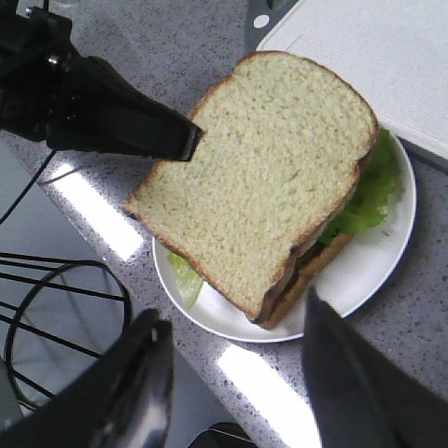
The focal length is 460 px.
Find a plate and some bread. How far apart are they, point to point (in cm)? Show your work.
Plate: pixel (372, 254), depth ≈ 27.8 cm
Bread: pixel (273, 168), depth ≈ 27.7 cm
Difference in the image plane ≈ 8.0 cm
Depth difference = 27.8 - 27.7 = 0.1 cm
Total distance = √(difference in the image plane² + depth difference²) = √(8.0² + 0.1²) = 8.0 cm
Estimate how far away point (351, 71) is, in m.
0.36
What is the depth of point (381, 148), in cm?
29.8
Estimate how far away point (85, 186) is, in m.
0.43
